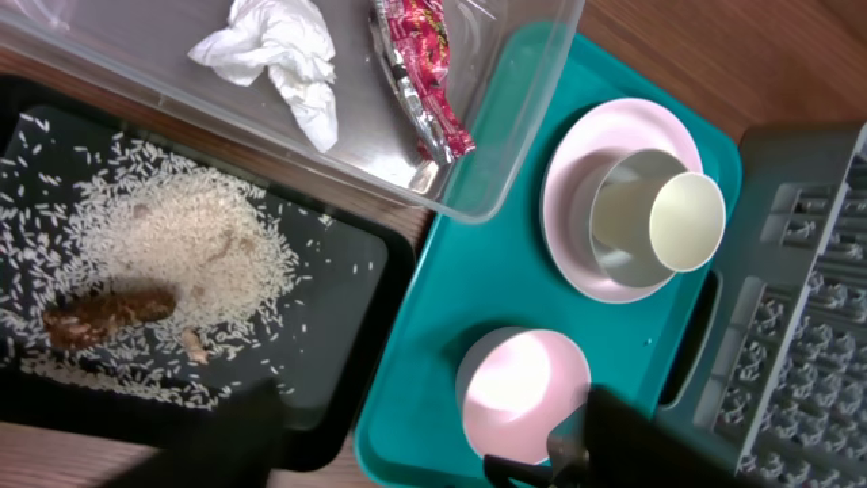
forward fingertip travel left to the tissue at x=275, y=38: 21 cm
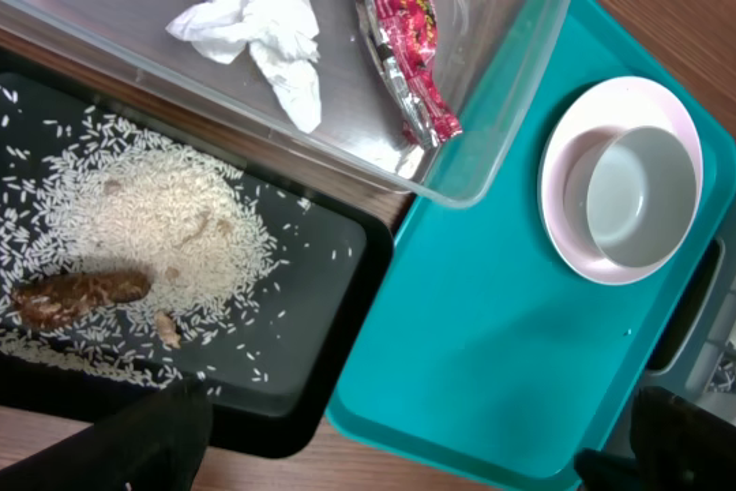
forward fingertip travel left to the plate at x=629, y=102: 34 cm
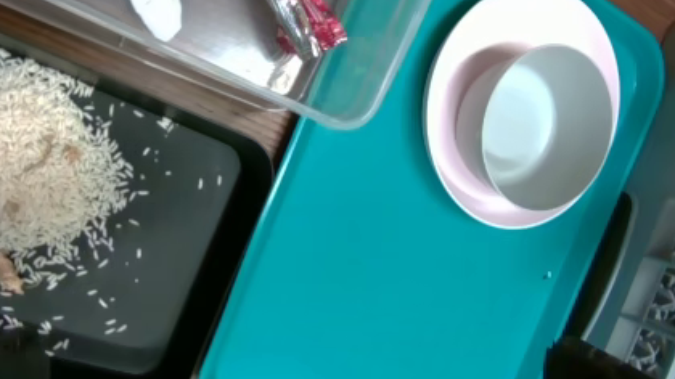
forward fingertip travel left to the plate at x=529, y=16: 34 cm
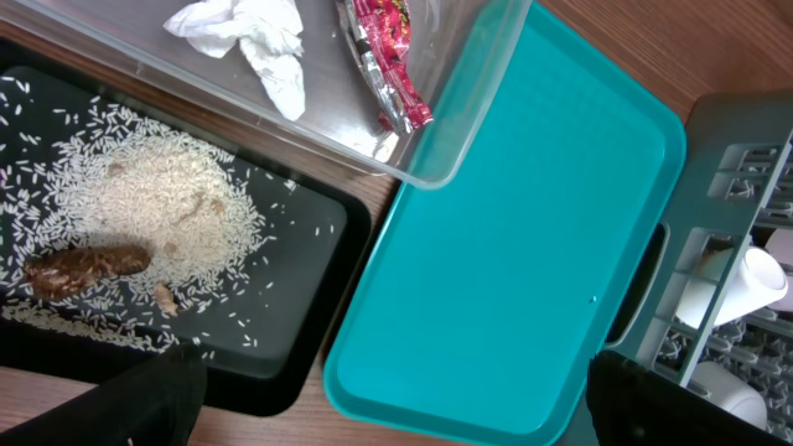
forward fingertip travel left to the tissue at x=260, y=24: 21 cm
